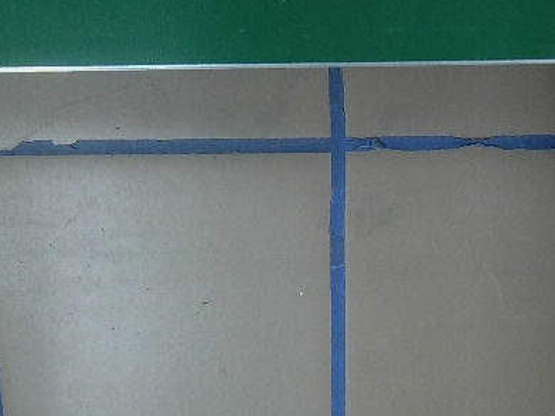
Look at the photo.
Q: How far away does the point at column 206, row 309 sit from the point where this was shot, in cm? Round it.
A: 47
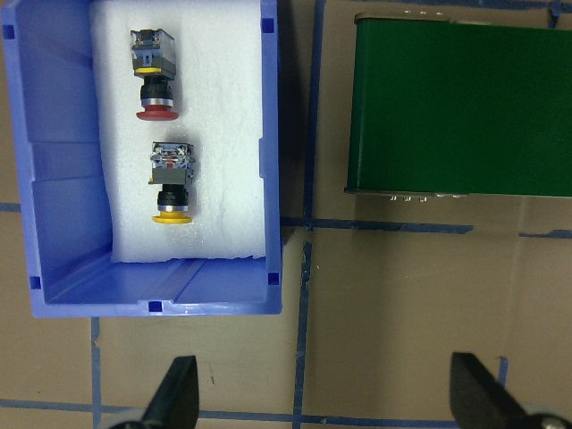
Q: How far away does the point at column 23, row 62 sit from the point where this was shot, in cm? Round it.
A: 31
